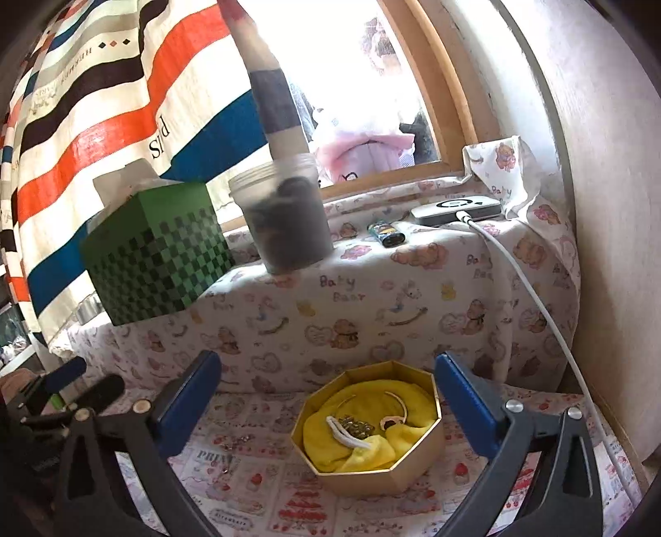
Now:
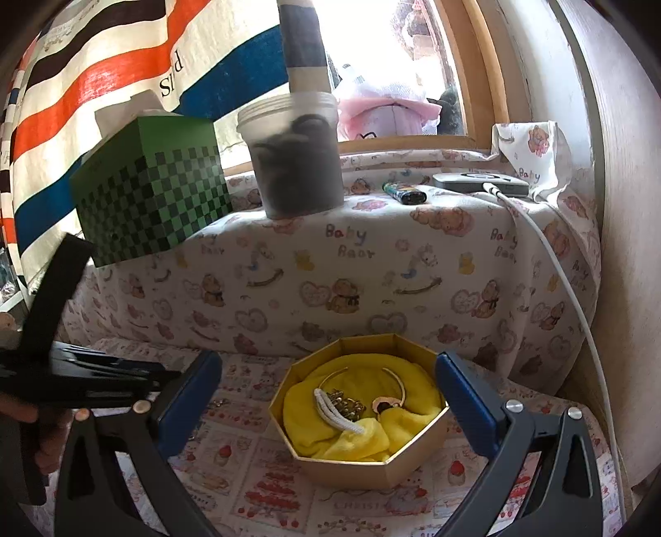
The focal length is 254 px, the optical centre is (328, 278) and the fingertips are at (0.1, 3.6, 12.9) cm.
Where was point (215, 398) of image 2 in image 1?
[242, 434]
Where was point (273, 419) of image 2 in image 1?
[295, 446]
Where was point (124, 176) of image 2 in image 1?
[133, 246]
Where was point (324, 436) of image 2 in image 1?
[341, 455]
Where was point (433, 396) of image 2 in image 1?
[430, 411]
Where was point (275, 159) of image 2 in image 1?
[268, 222]
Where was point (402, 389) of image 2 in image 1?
[403, 408]
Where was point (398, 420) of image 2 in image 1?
[400, 434]
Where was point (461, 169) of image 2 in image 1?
[437, 198]
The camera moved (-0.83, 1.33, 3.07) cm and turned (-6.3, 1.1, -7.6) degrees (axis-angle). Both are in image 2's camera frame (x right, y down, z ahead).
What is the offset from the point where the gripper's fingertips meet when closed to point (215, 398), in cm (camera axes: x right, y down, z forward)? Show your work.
In image 1: (242, 434)
Lens distortion: too large to triangulate
Depth by eye ≈ 21.1 cm
Right of the camera ≈ -11.1 cm
Down from the camera ≈ 11.8 cm
Offset = (right, down, depth) − fingertips = (-11.1, 11.8, 21.1) − (0.1, 3.6, 12.9) = (-11.2, 8.2, 8.2) cm
Would the fingertips close on that exact spot? no
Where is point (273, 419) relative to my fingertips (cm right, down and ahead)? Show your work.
In image 1: (295, 446)
Lens distortion: too large to triangulate
Depth by eye ≈ 14.5 cm
Right of the camera ≈ -3.6 cm
Down from the camera ≈ 9.2 cm
Offset = (right, down, depth) − fingertips = (-3.6, 9.2, 14.5) − (0.1, 3.6, 12.9) = (-3.7, 5.6, 1.6) cm
Would the fingertips close on that exact spot? no
